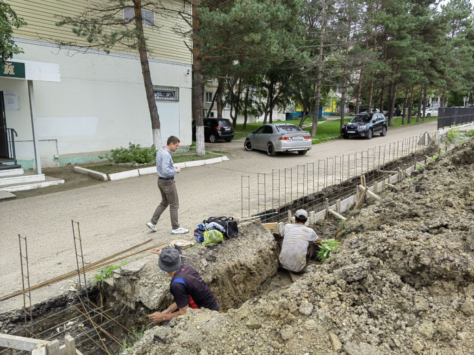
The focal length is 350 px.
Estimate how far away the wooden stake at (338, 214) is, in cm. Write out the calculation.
Edges: (328, 209), (345, 220)
True span: about 42.2 cm
Apparent span = sqrt((345 - 328)^2 + (220 - 209)^2) = 20 px
Distance = focal length * true span / apparent span = 350 * 42.2 / 20 = 738.5 cm
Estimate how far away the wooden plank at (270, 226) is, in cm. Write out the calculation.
Edges: (262, 225), (277, 223)
True span: about 29.4 cm
Apparent span = sqrt((277 - 262)^2 + (225 - 223)^2) = 15 px
Distance = focal length * true span / apparent span = 350 * 29.4 / 15 = 686.0 cm
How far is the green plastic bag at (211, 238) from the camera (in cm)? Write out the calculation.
Edges: (203, 238), (223, 235)
True span: about 30.0 cm
Apparent span = sqrt((223 - 203)^2 + (238 - 235)^2) = 20 px
Distance = focal length * true span / apparent span = 350 * 30.0 / 20 = 525.0 cm
